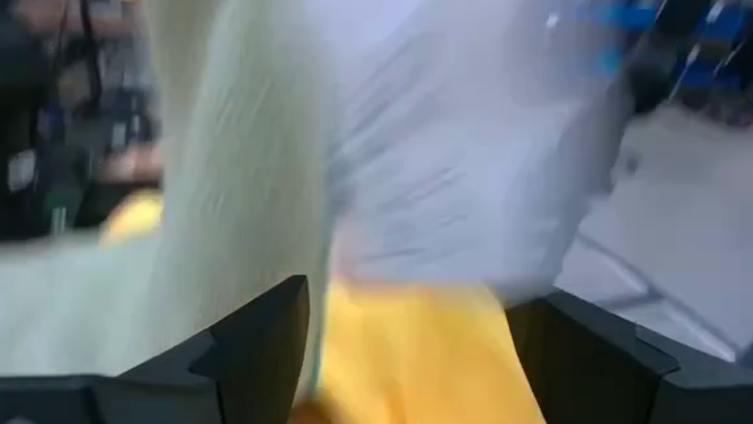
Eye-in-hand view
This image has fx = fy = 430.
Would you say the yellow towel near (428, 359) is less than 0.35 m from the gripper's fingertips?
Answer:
yes
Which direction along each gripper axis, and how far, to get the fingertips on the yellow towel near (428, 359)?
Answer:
right: 0.029 m / down: 0.122 m / forward: 0.129 m
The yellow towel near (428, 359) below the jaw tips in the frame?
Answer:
yes
